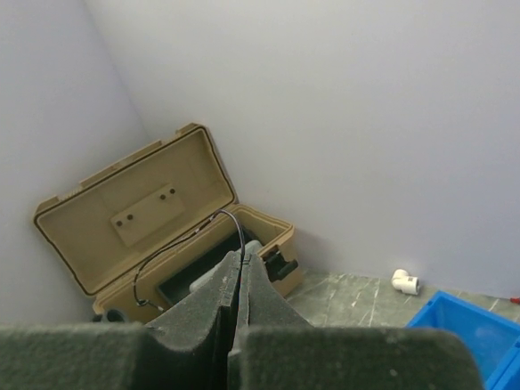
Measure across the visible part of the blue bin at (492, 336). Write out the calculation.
True span ≈ 15.1 cm
Opposite edges: (432, 298), (509, 363)
Span in the image = √((509 − 432)² + (363 − 298)²) = 101 px
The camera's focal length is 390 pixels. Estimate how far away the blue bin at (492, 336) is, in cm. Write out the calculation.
Distance = focal length × true span ÷ span in the image = 390 × 15.1 ÷ 101 = 58.3 cm
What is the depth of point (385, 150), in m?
0.731
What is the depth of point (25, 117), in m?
0.793
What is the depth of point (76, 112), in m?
0.878
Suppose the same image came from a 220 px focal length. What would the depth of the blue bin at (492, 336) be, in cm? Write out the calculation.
Distance = focal length × true span ÷ span in the image = 220 × 15.1 ÷ 101 = 32.9 cm
